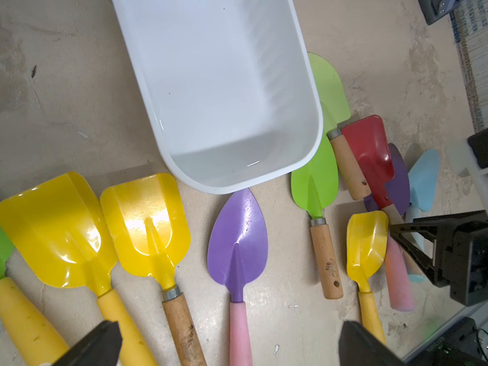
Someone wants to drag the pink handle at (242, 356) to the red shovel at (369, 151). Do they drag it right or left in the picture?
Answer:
Right
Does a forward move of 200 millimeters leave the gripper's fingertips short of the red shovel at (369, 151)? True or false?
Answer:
True
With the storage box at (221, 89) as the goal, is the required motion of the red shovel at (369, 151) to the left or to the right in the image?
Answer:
Left
